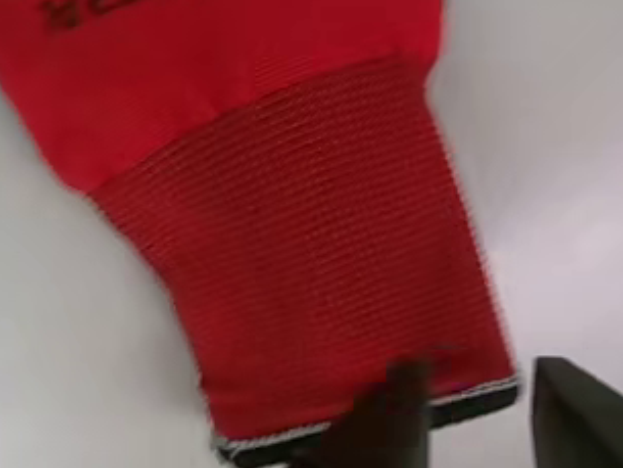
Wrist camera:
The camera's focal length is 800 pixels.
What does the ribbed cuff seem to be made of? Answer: It seems to be made of knitted fabric.
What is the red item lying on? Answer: A pale, plain surface.
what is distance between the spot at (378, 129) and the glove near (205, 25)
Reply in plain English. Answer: That's roughly 0.04 m.
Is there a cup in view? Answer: No, there is no cup in view.
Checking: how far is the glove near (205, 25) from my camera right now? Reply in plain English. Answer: Depth: 0.16 m.
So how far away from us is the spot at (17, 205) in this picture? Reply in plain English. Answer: The camera is 0.19 m from the spot at (17, 205).
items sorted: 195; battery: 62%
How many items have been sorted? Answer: 195 items
